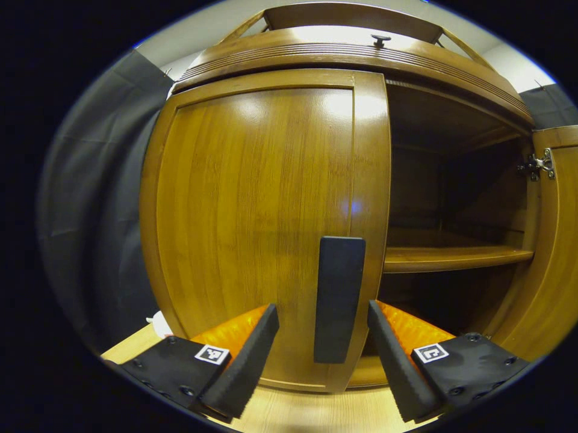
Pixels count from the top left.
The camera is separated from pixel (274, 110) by 14.9 cm.
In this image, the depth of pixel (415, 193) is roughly 35.7 cm.
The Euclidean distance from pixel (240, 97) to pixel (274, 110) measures 4.3 cm.
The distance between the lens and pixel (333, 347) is 13.5 cm.
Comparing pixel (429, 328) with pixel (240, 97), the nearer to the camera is pixel (429, 328).
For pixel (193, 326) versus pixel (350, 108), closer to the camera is pixel (350, 108).
